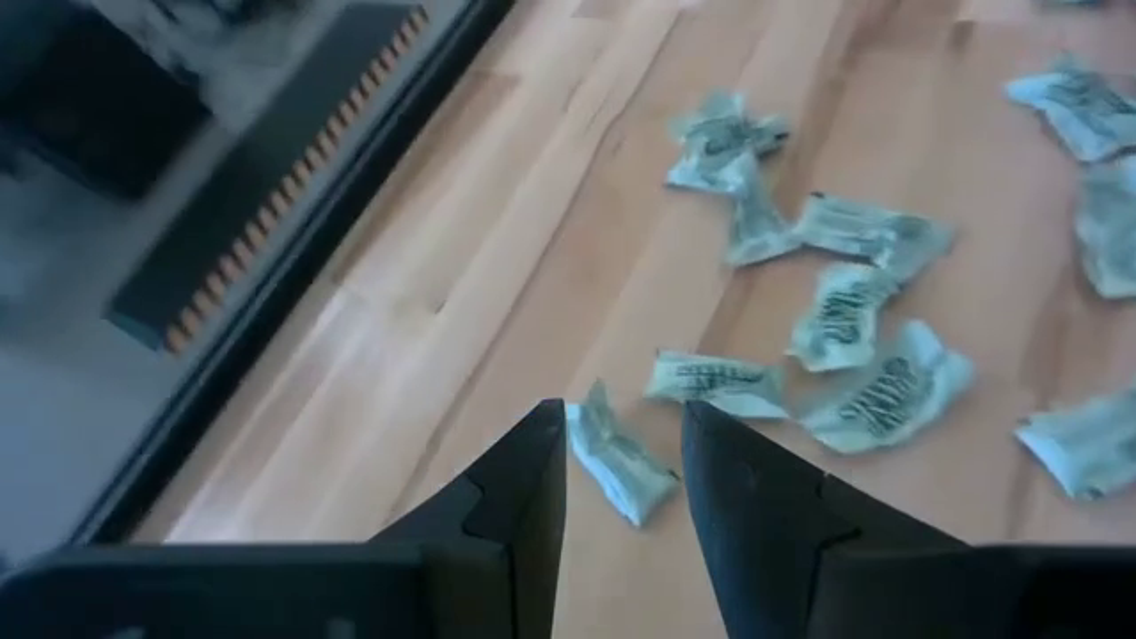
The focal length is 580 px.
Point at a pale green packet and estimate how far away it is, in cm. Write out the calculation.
Location: (835, 331)
Edges: (812, 308), (875, 331)
Span in pixels = √((875 − 812)² + (331 − 308)²) = 67 px
True span ≈ 2.5 cm
Distance from the camera = focal length × true span ÷ span in pixels = 580 × 2.5 ÷ 67 = 21.6 cm
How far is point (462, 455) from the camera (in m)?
0.256
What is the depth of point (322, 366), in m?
0.309
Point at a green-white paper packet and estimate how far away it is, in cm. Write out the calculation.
Location: (881, 405)
Edges: (830, 444), (948, 350)
Span in pixels = √((948 − 830)² + (444 − 350)²) = 151 px
True span ≈ 5.3 cm
Distance from the camera = focal length × true span ÷ span in pixels = 580 × 5.3 ÷ 151 = 20.4 cm
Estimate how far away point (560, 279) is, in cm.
28.1
